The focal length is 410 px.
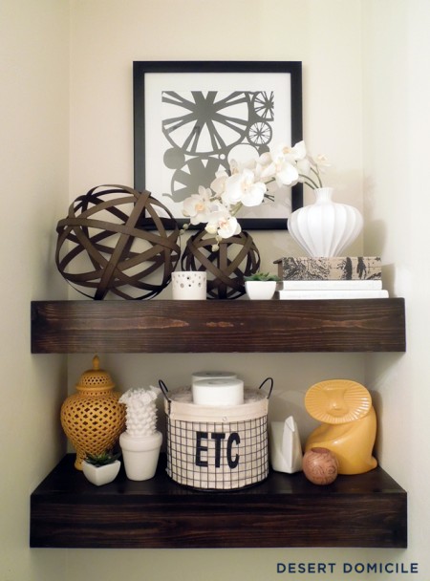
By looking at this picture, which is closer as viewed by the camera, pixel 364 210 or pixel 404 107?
pixel 404 107

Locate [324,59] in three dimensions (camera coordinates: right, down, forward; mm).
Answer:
(302, -638, 1122)

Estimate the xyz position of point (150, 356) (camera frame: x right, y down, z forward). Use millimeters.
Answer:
(-176, 181, 1105)

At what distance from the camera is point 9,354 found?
2.56 ft

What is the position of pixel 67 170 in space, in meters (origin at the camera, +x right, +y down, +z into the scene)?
(-0.40, -0.32, 1.10)

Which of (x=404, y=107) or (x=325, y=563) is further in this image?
(x=325, y=563)

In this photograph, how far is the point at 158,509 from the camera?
85 cm

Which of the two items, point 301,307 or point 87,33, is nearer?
point 301,307

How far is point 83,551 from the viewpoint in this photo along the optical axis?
108cm

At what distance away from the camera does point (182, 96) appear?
111cm

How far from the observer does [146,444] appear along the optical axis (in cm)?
93

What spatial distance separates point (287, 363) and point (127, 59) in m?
0.94

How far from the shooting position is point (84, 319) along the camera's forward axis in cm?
86

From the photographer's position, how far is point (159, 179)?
1.11m

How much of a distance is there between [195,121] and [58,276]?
55 cm

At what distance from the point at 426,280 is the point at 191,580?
37.7 inches

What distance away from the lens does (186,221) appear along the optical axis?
109 cm

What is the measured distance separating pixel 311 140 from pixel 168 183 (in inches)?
16.1

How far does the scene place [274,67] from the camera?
110 cm

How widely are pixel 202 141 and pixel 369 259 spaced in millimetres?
549

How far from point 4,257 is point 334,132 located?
888 millimetres
